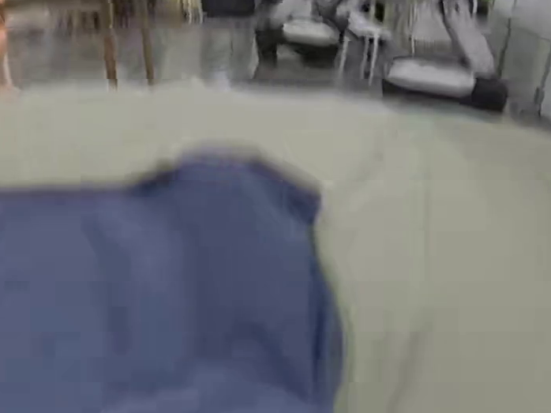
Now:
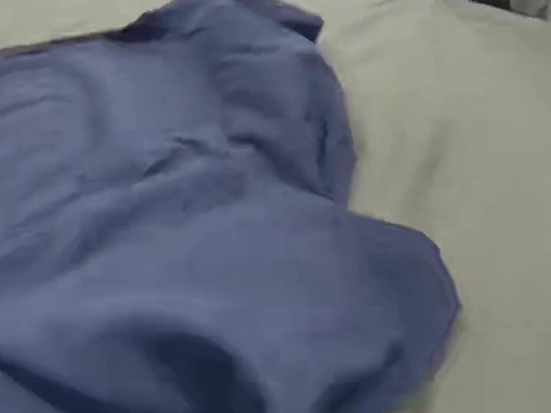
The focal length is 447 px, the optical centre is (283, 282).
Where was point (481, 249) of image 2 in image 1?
out of view
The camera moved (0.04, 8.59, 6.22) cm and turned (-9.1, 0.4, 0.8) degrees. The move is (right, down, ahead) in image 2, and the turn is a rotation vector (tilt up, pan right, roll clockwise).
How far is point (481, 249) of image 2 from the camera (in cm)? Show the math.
Match in image 1: out of view, so can't triangulate
Estimated depth ≈ 21.7 cm
